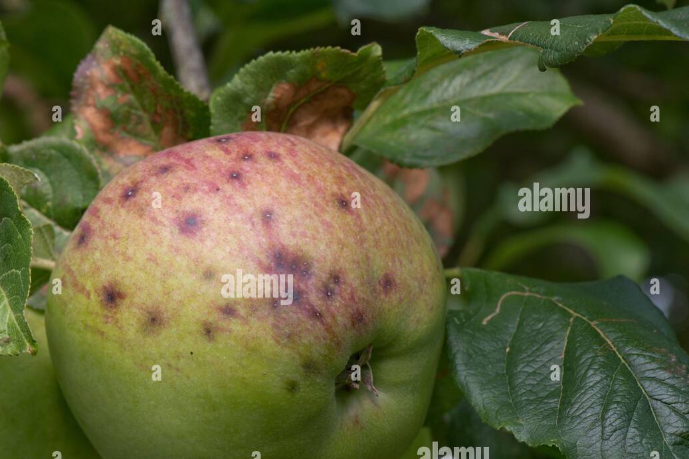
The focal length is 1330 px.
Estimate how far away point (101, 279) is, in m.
0.274
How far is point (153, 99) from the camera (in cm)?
31.5
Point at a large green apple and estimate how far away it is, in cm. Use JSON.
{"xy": [249, 353], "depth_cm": 26.4}
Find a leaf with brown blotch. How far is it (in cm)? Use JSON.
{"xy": [299, 92], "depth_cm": 31.1}
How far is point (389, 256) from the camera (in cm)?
27.8
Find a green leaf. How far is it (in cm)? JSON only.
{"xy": [478, 102], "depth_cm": 33.5}
